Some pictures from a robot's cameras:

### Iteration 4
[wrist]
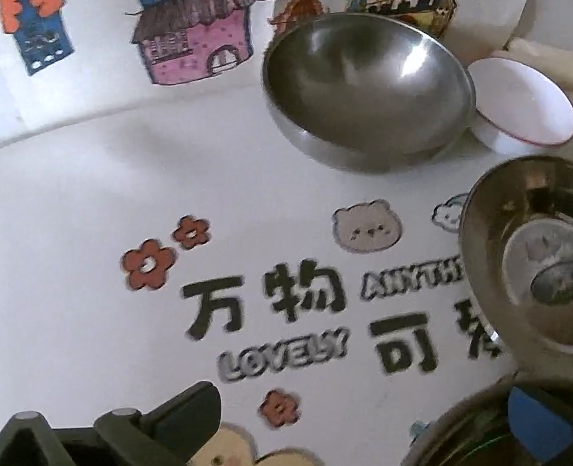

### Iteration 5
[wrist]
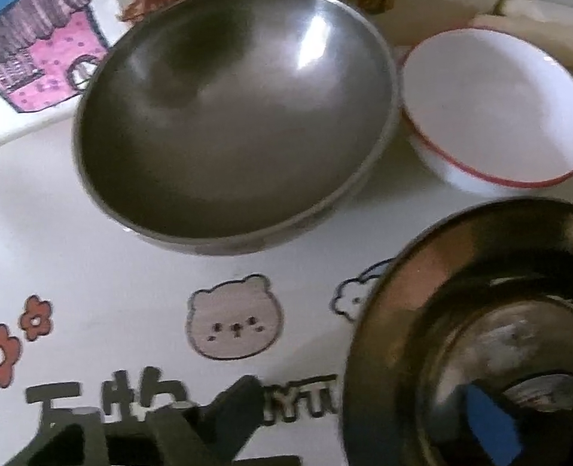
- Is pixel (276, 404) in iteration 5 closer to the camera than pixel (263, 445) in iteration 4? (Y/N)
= Y
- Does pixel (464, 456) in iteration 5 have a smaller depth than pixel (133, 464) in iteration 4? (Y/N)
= N
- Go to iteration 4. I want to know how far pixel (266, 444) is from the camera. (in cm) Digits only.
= 19.9
